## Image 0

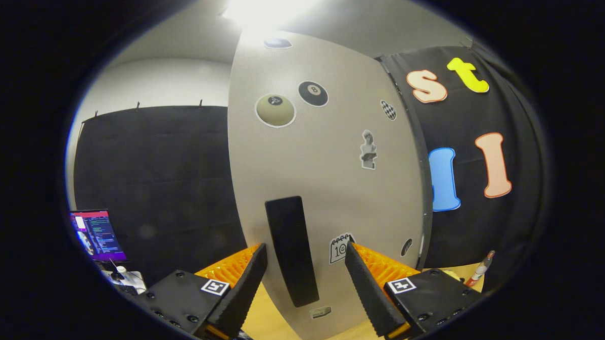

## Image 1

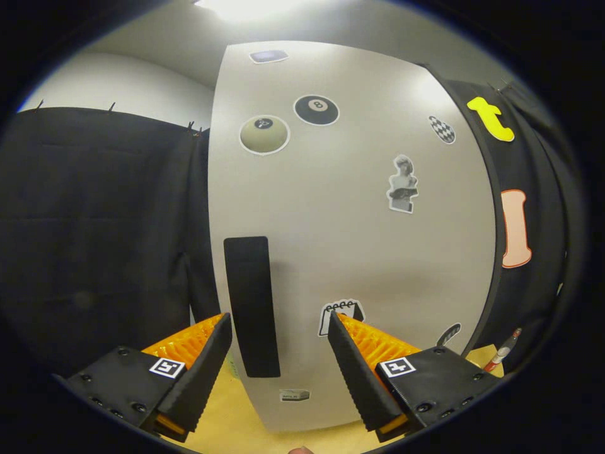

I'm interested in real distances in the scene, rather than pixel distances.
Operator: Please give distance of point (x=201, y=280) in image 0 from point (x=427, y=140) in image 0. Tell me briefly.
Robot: Roughly 780 millimeters in a straight line.
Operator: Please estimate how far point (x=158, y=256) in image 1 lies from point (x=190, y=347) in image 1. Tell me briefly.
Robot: Estimated: 806 millimeters.
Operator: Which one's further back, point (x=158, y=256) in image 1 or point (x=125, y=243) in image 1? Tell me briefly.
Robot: Looks like point (x=158, y=256) in image 1.
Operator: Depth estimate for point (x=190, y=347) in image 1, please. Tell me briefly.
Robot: Estimated at 82 millimeters.
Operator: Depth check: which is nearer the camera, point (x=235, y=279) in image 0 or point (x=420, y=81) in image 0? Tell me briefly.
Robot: Point (x=235, y=279) in image 0 is nearer the lens.
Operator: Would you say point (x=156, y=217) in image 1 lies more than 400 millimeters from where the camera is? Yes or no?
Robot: Yes.
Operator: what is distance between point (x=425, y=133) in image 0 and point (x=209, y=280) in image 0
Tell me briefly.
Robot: Estimated: 785 millimeters.
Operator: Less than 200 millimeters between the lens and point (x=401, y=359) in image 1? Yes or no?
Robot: Yes.
